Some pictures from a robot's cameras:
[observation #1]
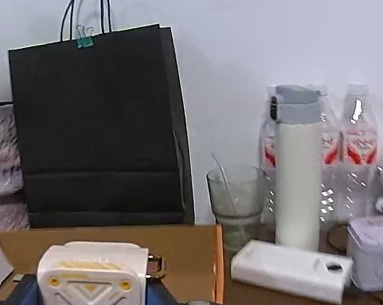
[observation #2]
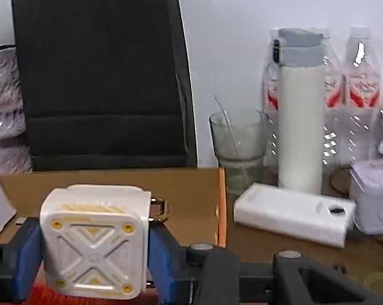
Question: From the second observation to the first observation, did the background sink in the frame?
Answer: Yes

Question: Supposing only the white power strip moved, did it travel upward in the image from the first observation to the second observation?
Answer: Yes

